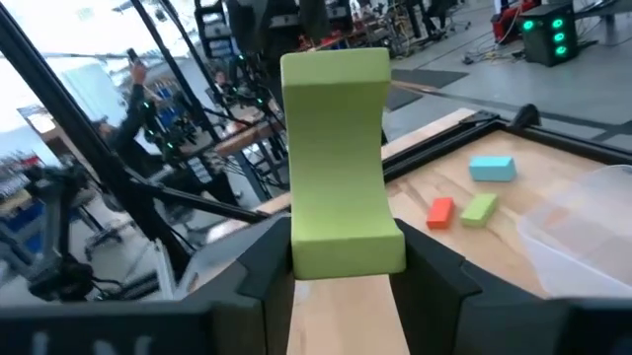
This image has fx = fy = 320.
So how far away from us is the green block located at (339, 162) in this picture?
Answer:
0.10 m.
Measure how far the spot at (200, 134) and the green block located at (339, 162) are from each other.
Answer:
2.18 m.
How far away does the spot at (197, 153) sit from the point where this was shot?
Answer:
1.99 m.
If I'm looking through this camera, how far away is the spot at (37, 26)?
Answer:
3.77 m.
